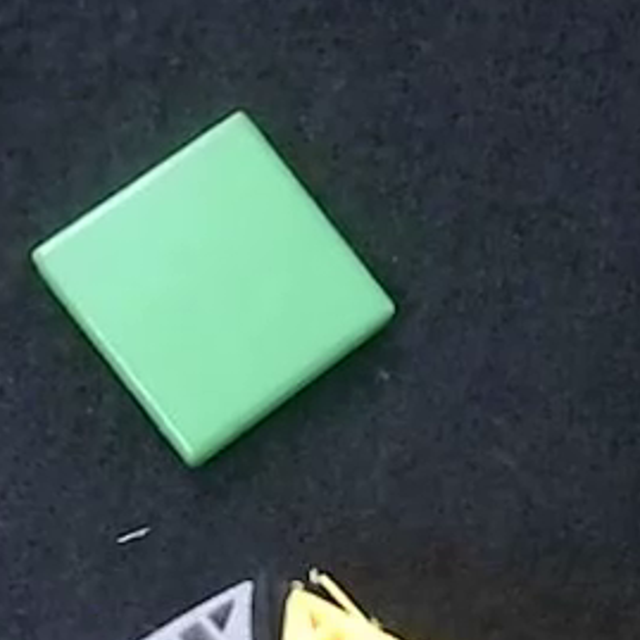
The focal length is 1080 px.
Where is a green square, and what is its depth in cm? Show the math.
Position in the image: (215, 284)
Edge pixels: (134, 181), (296, 393)
Apparent size = √((296 − 134)² + (393 − 181)²) = 267 px
Actual size ≈ 3.5 cm
Distance from the camera = focal length × actual size / apparent size = 1080 × 3.5 / 267 = 14.2 cm
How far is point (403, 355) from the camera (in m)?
0.15
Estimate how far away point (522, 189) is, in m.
0.16
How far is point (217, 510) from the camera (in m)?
0.15
